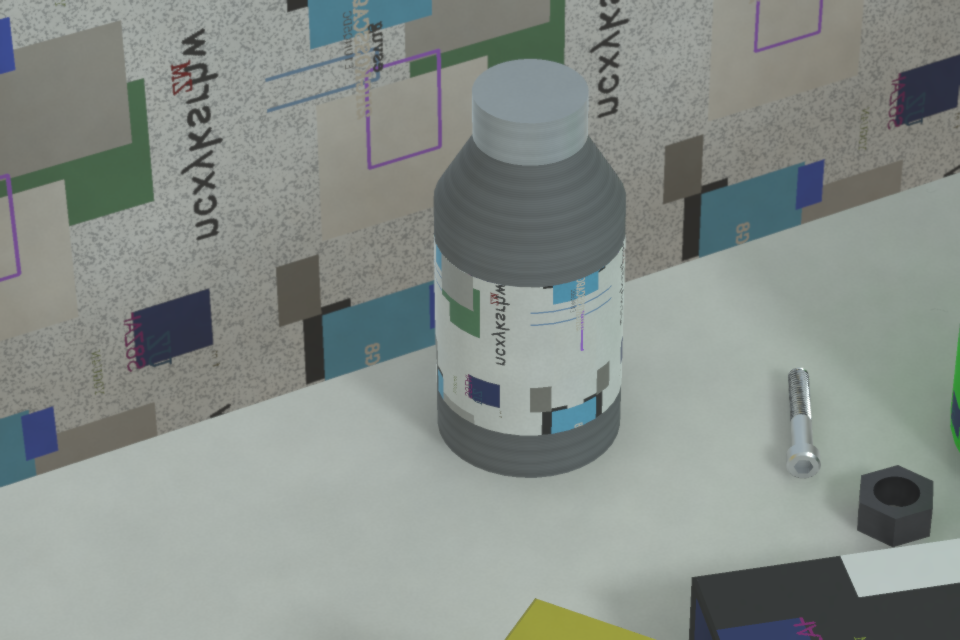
The estimated distance from the bottle at 529,279 to the nut at 889,495 is 11.6 centimetres.
The bolt at 801,428 has a depth from the camera of 86.5 centimetres.
The distance between the camera and the nut at 889,495 comes out to 84.9 centimetres.
From the lens, the bottle at 529,279 is about 82.0 centimetres away.
Of point 334,286 and point 757,610, the one sitting further away is point 334,286.
